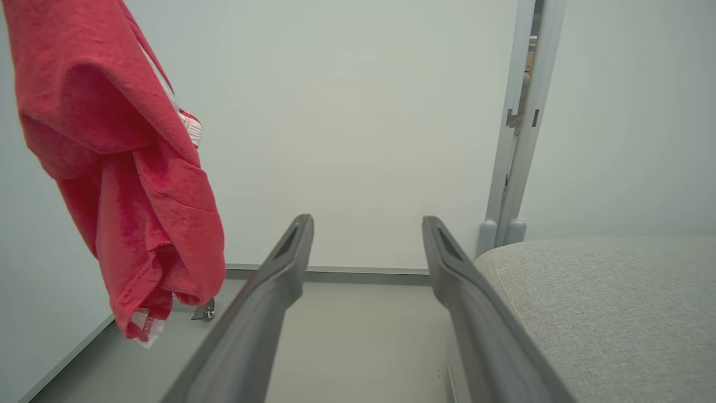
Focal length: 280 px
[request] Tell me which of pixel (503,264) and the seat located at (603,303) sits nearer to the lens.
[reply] the seat located at (603,303)
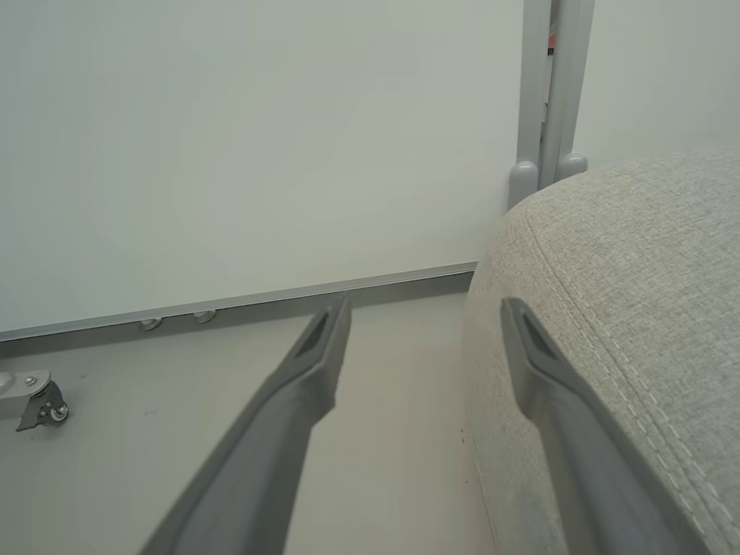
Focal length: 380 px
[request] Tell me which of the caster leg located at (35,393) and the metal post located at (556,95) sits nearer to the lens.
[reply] the metal post
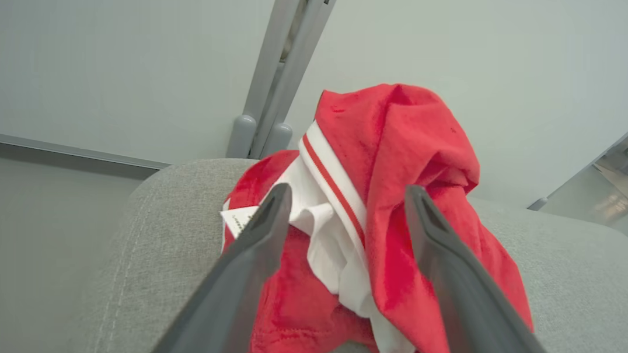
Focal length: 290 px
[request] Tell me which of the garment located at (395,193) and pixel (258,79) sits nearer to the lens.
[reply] the garment located at (395,193)
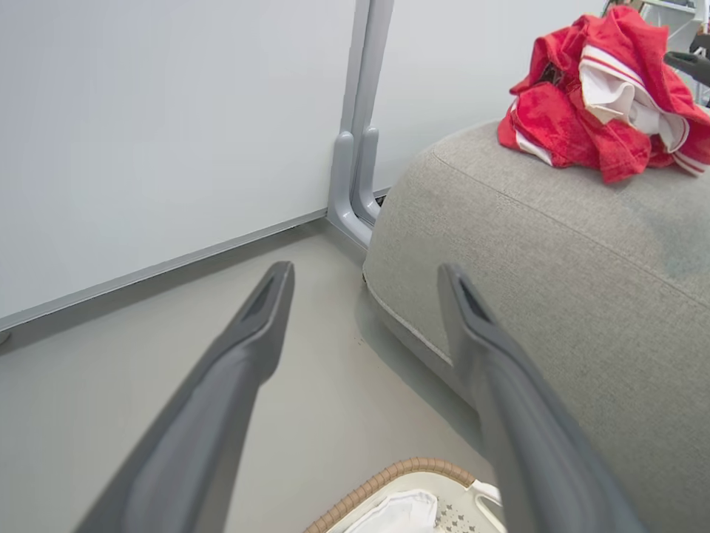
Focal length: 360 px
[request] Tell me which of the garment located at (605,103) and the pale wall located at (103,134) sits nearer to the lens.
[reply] the garment
